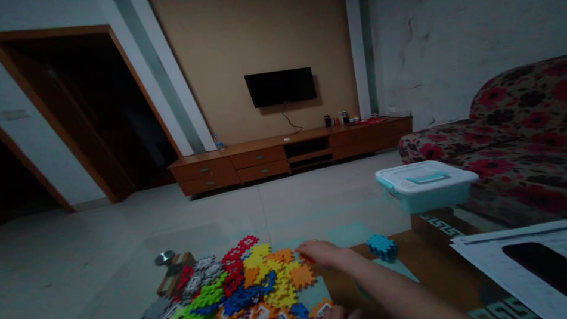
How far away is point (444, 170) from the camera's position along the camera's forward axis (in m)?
0.593

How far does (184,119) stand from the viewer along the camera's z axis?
6.332 ft

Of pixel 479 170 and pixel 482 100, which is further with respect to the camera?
pixel 482 100

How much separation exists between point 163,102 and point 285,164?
1401 millimetres

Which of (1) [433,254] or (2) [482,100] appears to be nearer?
(1) [433,254]

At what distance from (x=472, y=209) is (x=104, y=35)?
4.023 metres

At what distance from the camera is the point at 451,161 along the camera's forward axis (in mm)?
956

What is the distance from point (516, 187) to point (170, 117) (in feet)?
8.246

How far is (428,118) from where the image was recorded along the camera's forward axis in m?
1.939

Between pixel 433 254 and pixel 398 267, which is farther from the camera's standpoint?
pixel 433 254

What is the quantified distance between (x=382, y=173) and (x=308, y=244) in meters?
0.393

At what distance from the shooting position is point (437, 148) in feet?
3.339

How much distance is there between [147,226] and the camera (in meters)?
1.731

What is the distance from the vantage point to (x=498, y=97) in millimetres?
1097

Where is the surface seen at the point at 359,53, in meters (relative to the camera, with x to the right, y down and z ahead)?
(0.857, -1.595, 1.979)

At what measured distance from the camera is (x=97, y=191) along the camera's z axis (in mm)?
2730

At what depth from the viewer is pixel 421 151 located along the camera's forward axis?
106.5cm

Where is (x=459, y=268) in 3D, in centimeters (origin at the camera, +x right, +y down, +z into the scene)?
(65.9, 53.5, 70.4)

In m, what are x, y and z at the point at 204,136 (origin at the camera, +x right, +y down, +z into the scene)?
(-0.845, -0.334, 2.076)

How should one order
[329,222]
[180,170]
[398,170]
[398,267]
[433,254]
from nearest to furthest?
[398,267]
[398,170]
[433,254]
[329,222]
[180,170]

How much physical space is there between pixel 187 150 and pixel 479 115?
2663 millimetres

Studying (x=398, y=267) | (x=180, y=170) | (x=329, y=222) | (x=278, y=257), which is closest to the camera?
(x=398, y=267)

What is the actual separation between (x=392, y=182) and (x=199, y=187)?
5.633ft
